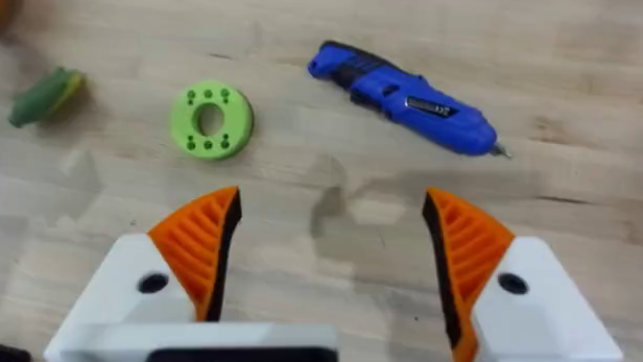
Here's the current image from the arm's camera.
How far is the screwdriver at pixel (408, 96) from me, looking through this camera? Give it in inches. The screwdriver at pixel (408, 96) has a depth from the camera of 15.1 in.
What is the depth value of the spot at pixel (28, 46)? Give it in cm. Measured from the camera, the spot at pixel (28, 46) is 47.4 cm away.
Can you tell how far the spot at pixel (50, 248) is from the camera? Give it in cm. Relative to the camera, the spot at pixel (50, 248) sits at a depth of 46.1 cm.
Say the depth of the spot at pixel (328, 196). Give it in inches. Along the camera's viewing axis, the spot at pixel (328, 196) is 16.9 in out.
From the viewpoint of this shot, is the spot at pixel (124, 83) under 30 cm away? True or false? False.
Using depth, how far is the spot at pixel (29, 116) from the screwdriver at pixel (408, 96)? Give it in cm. The spot at pixel (29, 116) and the screwdriver at pixel (408, 96) are 42.6 cm apart.
